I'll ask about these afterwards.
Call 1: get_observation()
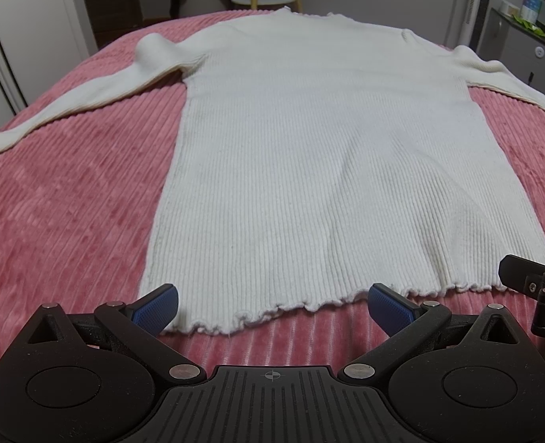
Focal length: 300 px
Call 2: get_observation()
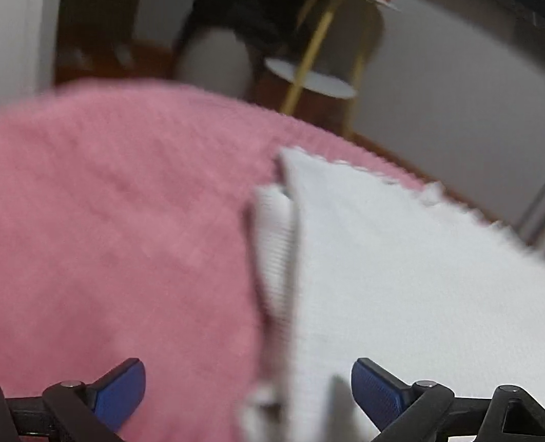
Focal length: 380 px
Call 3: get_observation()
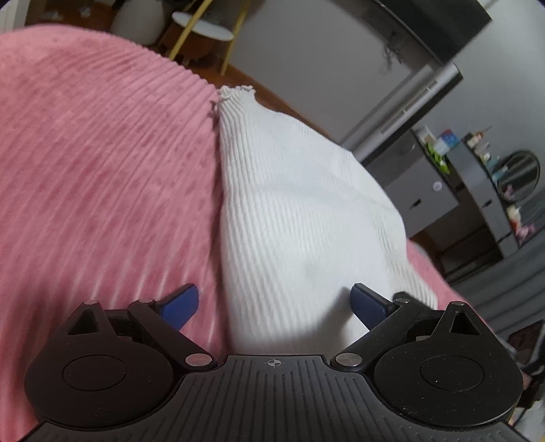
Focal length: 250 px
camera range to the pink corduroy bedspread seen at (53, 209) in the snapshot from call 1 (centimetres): 24
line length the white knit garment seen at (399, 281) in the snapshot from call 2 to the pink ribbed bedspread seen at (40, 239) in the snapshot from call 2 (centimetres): 24
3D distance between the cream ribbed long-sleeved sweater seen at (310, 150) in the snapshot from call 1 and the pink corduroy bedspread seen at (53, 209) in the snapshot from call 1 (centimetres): 27
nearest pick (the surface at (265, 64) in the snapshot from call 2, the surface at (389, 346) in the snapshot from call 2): surface at (389, 346) in the snapshot from call 2
